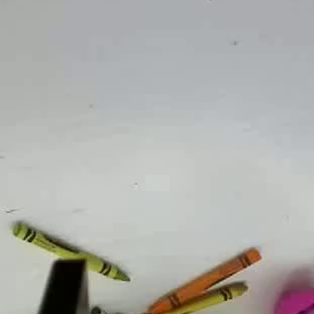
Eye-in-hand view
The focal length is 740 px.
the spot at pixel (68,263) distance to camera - 5.8 inches
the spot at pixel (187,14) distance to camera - 19.0 inches
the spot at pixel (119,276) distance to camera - 20.5 inches
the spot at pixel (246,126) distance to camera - 20.4 inches
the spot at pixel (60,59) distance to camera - 18.5 inches
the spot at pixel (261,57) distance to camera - 20.0 inches
